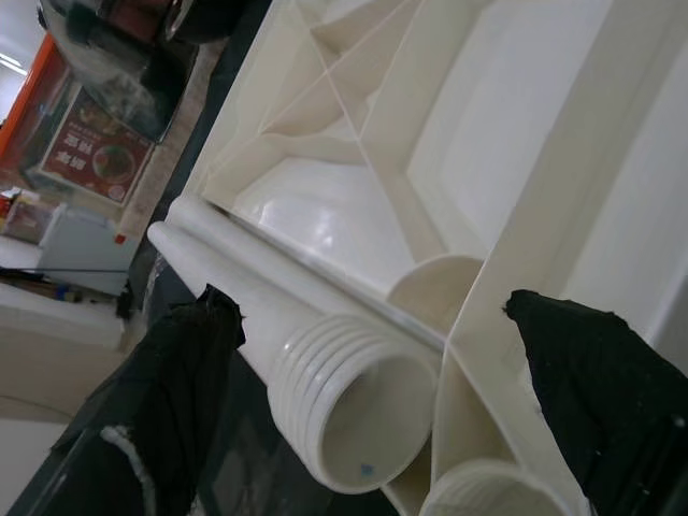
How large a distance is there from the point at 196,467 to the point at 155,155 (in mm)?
1014

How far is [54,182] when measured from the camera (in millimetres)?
921

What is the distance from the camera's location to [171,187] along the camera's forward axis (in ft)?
2.263

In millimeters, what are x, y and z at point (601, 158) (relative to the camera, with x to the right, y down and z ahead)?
(80, -31, 136)

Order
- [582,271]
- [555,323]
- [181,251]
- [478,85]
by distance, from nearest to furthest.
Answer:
[555,323], [582,271], [478,85], [181,251]

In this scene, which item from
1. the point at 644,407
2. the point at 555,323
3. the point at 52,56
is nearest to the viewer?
the point at 644,407

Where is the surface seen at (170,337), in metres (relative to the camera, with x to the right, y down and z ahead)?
(-0.030, 0.014, 0.074)

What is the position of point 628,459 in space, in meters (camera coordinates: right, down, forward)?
(0.042, 0.030, 0.064)

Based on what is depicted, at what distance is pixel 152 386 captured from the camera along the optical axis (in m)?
0.063

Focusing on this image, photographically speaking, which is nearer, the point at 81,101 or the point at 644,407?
the point at 644,407

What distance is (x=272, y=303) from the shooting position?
0.208m

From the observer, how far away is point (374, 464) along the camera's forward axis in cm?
14.1

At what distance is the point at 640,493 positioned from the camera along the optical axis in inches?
2.41

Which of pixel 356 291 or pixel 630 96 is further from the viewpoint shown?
pixel 356 291

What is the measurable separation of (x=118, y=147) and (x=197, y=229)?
73.4 centimetres

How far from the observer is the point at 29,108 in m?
0.871

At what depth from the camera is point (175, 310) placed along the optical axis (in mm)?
87

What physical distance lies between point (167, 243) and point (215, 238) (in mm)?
64

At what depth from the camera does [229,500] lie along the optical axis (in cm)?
23.5

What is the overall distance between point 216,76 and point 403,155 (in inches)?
22.15

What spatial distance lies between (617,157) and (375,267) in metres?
0.108

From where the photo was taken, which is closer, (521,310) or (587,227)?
(521,310)

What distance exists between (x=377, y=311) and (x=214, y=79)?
628 millimetres
